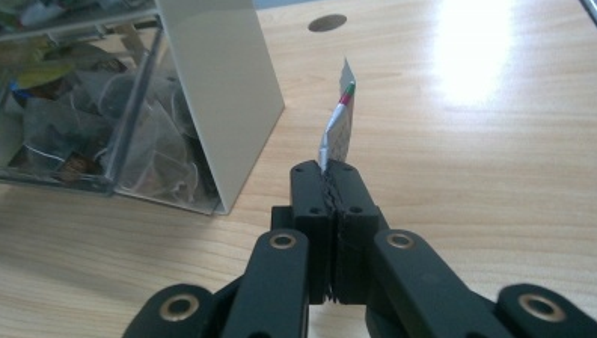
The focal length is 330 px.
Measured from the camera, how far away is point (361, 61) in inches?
12.97

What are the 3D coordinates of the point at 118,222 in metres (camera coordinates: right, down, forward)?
(-0.140, 0.041, 0.250)

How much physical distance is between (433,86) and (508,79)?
0.180ft

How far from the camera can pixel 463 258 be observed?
172 millimetres

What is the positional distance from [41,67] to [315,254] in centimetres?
27.9

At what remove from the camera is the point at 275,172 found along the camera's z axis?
248 mm

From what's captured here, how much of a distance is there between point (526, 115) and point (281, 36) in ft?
0.964

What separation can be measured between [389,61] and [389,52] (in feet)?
0.058

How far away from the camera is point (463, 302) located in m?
0.053

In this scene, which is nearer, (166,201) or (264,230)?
(166,201)

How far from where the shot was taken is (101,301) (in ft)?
0.670

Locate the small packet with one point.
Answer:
(339, 127)

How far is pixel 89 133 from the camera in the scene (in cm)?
21.5

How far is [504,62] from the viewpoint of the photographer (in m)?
0.273

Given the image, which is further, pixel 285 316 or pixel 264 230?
pixel 264 230

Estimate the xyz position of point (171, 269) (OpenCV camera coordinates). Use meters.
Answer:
(-0.082, 0.064, 0.209)

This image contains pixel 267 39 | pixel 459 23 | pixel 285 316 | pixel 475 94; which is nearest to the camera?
pixel 285 316

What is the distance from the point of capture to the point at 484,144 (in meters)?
0.219
